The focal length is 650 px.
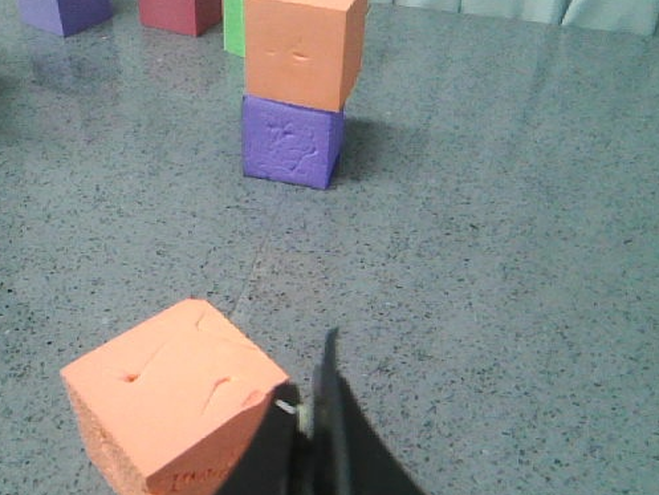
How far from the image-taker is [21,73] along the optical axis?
53.5 cm

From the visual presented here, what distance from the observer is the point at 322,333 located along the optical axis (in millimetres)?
341

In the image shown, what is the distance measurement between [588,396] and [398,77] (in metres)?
0.34

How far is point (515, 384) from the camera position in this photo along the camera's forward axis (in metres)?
0.33

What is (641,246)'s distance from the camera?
0.41 m

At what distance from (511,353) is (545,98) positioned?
0.960 feet

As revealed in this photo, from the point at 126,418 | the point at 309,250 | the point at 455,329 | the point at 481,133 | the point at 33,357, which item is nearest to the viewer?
the point at 126,418

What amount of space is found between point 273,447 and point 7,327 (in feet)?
0.95

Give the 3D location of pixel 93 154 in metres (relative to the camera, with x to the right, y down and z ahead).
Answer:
(-0.165, -0.065, 0.452)

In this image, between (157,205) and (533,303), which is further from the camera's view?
(157,205)

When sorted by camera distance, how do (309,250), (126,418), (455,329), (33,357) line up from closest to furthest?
(126,418) → (33,357) → (455,329) → (309,250)

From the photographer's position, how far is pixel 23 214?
0.40m

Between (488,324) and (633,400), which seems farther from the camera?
(488,324)

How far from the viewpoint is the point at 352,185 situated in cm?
44.5

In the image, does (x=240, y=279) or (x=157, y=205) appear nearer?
(x=240, y=279)

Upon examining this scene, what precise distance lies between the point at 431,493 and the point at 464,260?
15.4cm

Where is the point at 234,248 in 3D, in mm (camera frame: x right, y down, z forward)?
(-57, 1, 387)

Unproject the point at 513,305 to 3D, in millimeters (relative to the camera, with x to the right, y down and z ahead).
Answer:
(102, 32, 367)

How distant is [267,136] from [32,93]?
22.1 cm

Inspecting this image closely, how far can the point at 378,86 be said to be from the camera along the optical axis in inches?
21.93

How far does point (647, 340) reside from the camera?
35.4cm

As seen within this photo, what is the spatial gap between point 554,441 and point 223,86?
37.5cm

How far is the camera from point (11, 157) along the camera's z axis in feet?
1.45
